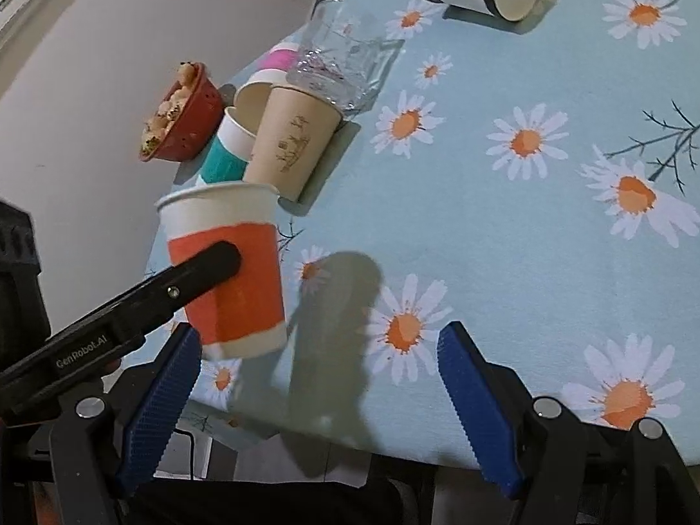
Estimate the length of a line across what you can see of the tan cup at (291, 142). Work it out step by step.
Actual size ≈ 5.7 cm
Edge pixels: (258, 128), (320, 155)
Size in the image = √((320 - 258)² + (155 - 128)²) = 68 px
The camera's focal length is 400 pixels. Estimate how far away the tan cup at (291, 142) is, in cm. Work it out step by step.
Distance = focal length × actual size / size in the image = 400 × 5.7 / 68 = 33.5 cm
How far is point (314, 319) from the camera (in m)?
0.278
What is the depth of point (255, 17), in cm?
123.7
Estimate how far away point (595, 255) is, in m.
0.155
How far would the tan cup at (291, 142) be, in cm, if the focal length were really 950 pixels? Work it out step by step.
Distance = focal length × actual size / size in the image = 950 × 5.7 / 68 = 79.6 cm
